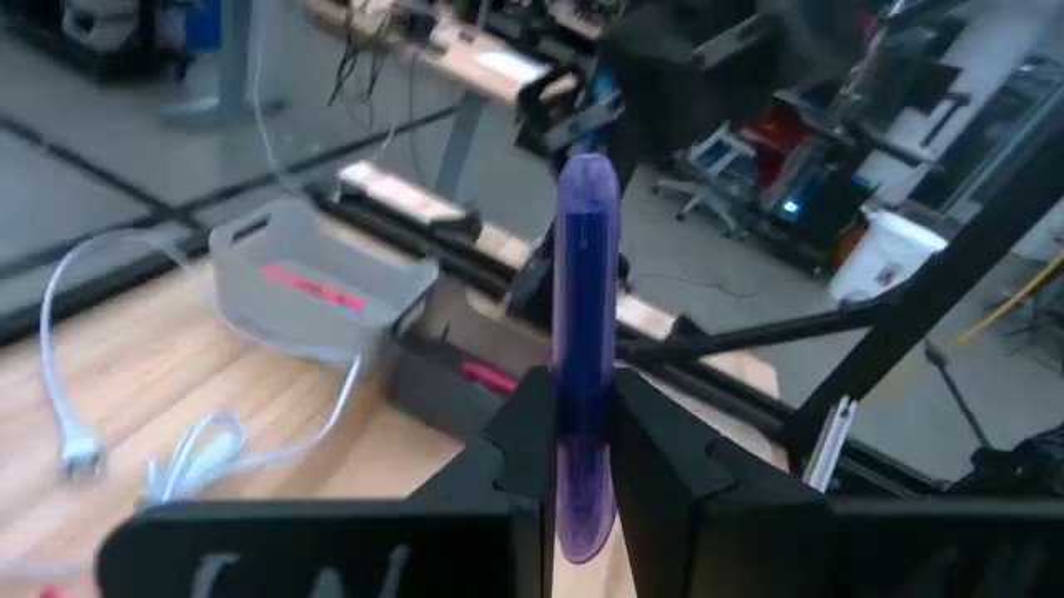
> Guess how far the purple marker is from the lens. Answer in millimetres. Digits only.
88
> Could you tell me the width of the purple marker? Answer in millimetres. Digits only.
11
